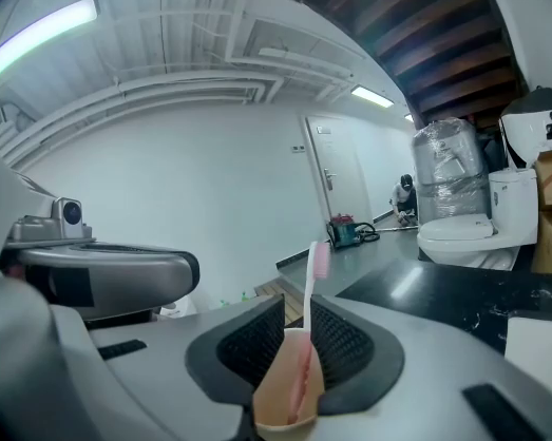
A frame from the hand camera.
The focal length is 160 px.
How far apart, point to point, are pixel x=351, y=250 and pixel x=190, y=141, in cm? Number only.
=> 252.2
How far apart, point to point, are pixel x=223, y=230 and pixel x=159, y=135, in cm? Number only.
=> 138.5
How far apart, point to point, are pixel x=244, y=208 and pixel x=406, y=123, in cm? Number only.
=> 561.3
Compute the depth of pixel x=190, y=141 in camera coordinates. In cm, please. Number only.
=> 171.3
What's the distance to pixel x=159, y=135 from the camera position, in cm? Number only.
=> 157.8
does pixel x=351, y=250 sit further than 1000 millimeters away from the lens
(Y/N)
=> Y.
